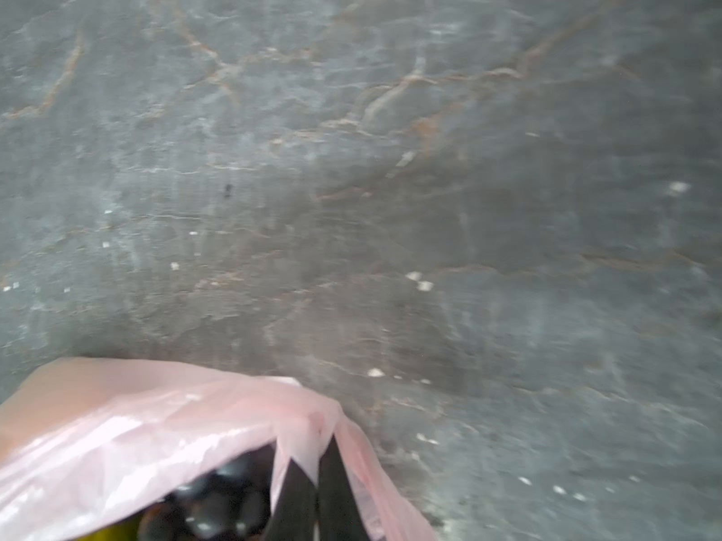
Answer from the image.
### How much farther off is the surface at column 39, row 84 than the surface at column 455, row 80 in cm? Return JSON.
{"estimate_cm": 6.9}

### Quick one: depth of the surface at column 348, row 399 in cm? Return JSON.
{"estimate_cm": 17.3}

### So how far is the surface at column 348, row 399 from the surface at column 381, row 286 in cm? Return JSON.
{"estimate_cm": 6.3}

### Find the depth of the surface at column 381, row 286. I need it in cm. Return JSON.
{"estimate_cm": 17.1}

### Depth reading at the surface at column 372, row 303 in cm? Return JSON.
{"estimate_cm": 17.2}

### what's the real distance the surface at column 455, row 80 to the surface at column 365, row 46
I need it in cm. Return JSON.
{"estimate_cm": 5.4}

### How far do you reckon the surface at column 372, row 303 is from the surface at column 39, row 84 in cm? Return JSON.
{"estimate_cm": 34.6}

